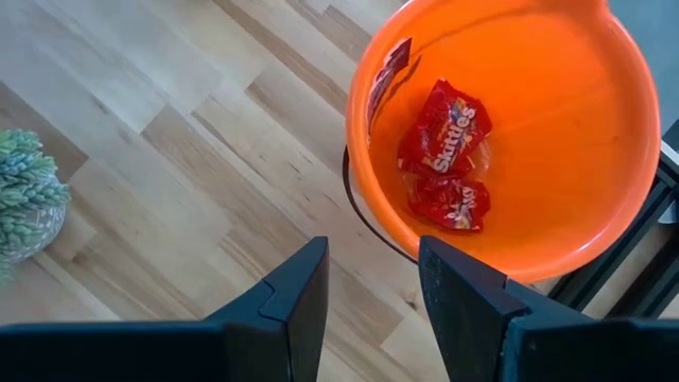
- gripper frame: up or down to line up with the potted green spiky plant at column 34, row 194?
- The gripper should go down.
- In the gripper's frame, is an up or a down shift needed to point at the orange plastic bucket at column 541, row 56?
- You'd move up.
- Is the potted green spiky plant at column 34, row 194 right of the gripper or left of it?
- Hmm, left.
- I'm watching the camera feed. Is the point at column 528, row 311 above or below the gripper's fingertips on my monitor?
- The point at column 528, row 311 appears below the gripper's fingertips in the image.
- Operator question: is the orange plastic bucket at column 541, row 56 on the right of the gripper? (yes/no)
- Yes.
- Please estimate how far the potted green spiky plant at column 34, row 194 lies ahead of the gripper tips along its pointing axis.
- Still 0.122 m.
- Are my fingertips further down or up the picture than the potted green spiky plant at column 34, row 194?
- In the picture, the fingertips appear further down.
